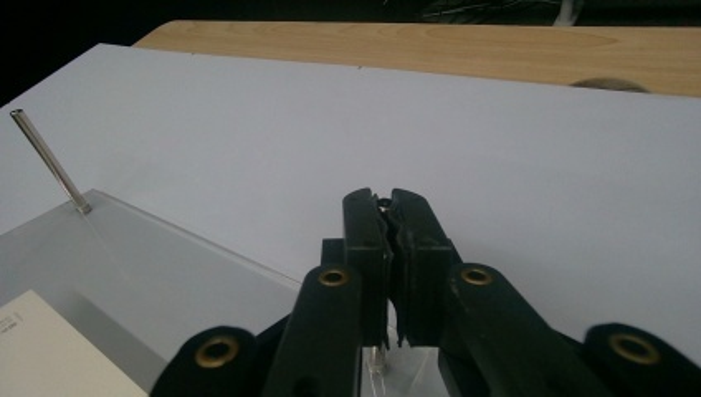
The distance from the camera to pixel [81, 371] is 16.1 cm.
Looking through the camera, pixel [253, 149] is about 23.4 cm away.
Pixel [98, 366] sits 16.0 cm from the camera.
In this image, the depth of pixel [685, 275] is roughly 12.6 cm.
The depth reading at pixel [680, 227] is 13.6 cm.
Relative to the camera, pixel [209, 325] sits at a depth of 16.0 cm.
